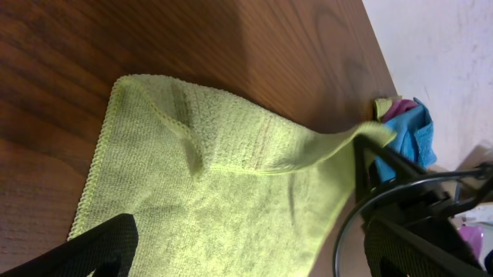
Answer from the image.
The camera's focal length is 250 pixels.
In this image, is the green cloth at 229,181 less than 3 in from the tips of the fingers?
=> No
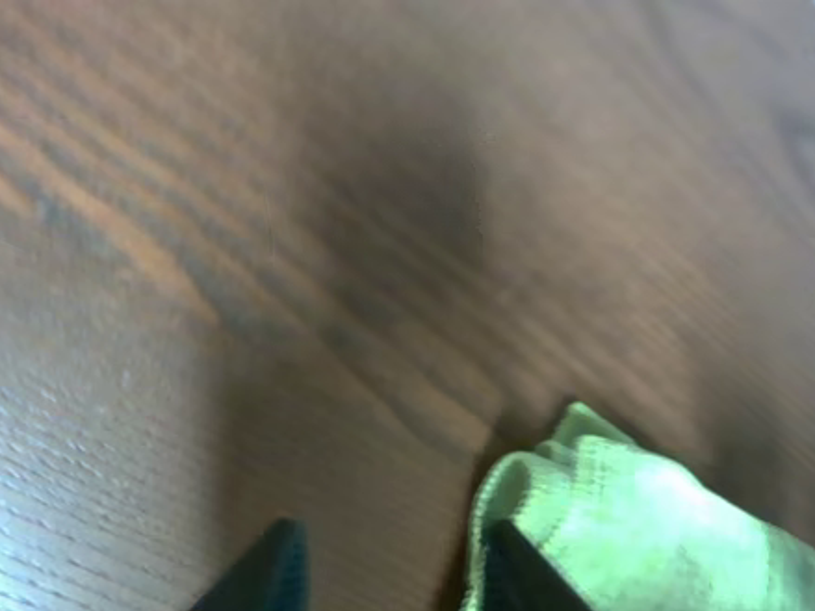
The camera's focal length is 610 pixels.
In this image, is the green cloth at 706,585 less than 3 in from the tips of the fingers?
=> No
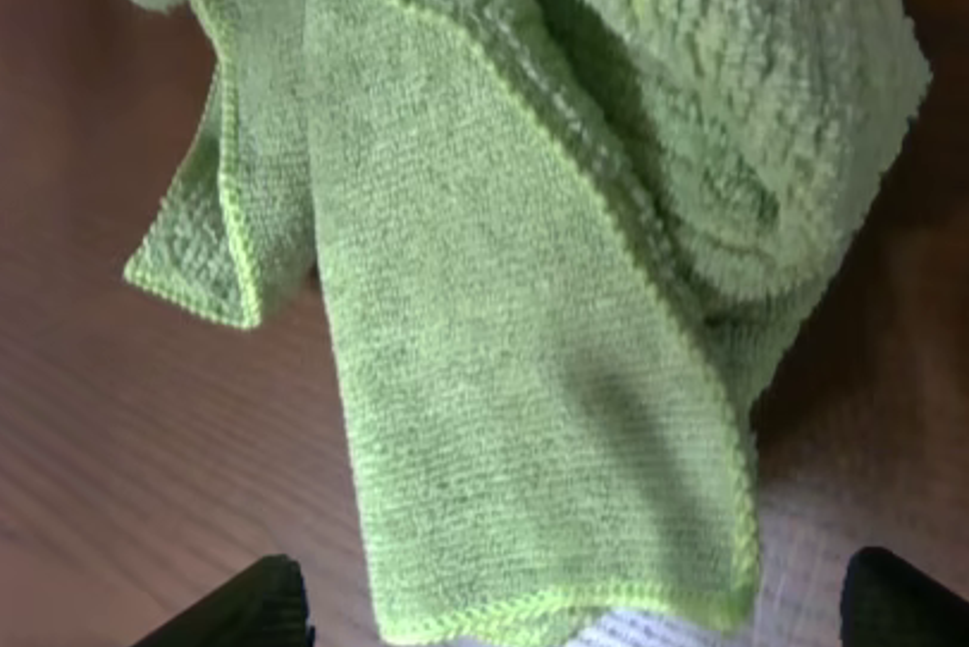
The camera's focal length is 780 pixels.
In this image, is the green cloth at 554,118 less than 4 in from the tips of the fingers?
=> Yes
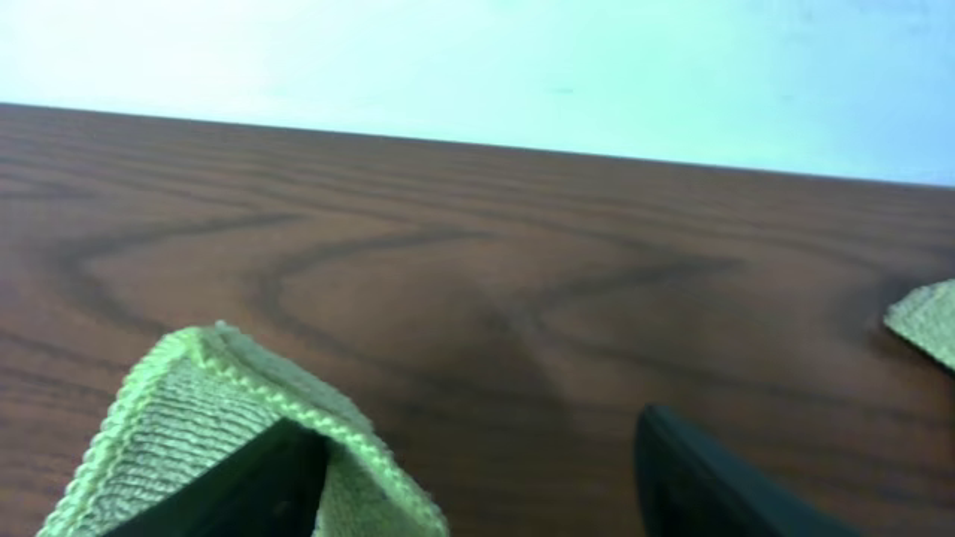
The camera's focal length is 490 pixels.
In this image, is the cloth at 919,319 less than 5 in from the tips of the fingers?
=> No
